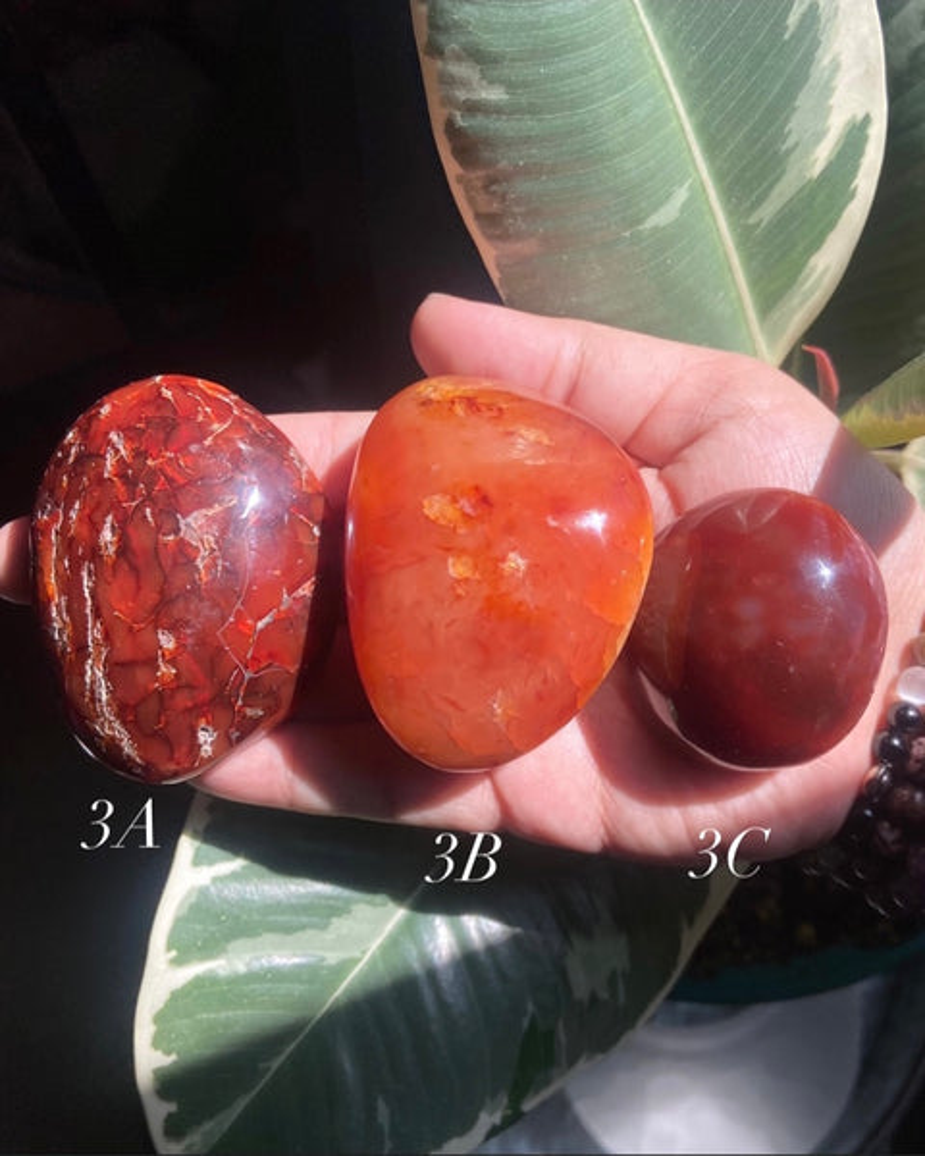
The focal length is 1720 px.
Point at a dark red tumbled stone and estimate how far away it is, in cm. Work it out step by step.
Pixel: (176, 573)
Opposite edges: (168, 781), (180, 376)
Size in pixels = √((180 - 168)² + (781 - 376)²) = 405 px
Physical size ≈ 7.2 cm
Distance = focal length × physical size / size in pixels = 1720 × 7.2 / 405 = 30.6 cm
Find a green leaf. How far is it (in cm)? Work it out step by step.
Pixel: (384, 981)
Opposite edges: (141, 1016), (702, 929)
Size in pixels = √((702 - 141)² + (1016 - 929)²) = 568 px
Physical size ≈ 11.8 cm
Distance = focal length × physical size / size in pixels = 1720 × 11.8 / 568 = 35.7 cm
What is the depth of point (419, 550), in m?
0.293
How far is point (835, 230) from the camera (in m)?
0.350
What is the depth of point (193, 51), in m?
0.373
